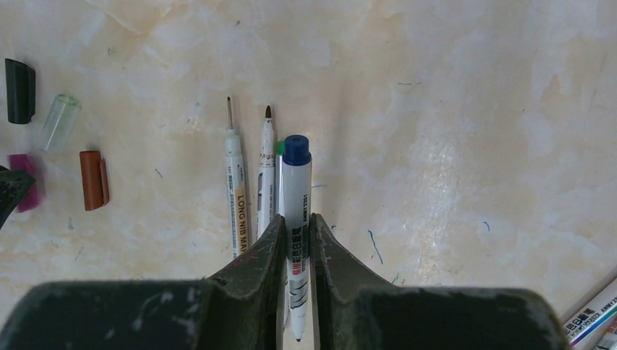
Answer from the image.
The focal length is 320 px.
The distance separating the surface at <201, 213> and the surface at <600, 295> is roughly 249 millimeters.
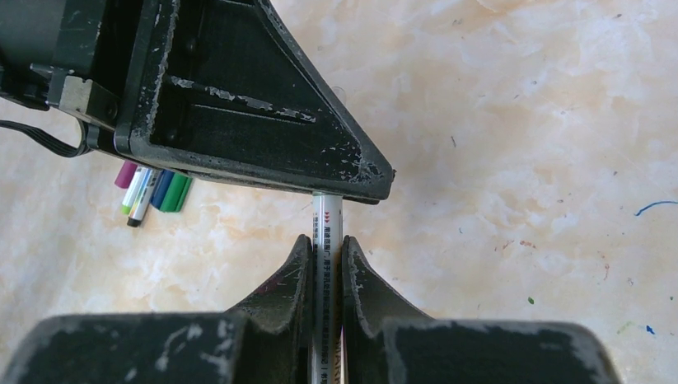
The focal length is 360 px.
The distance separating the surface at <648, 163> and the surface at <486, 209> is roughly 80 millimeters.
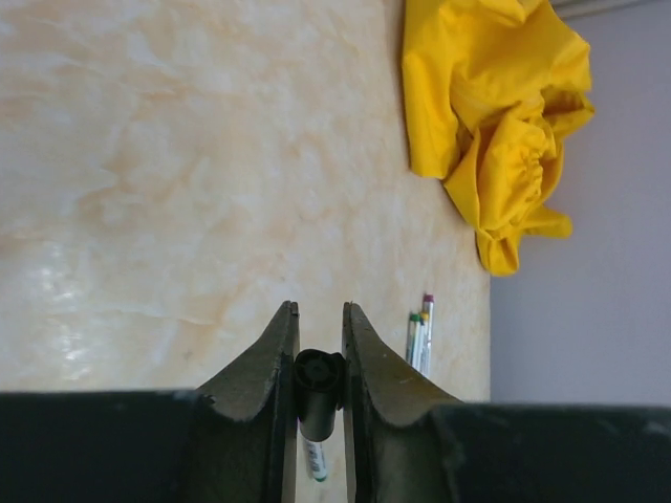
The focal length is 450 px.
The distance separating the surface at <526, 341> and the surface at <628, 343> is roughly 147 millimeters.
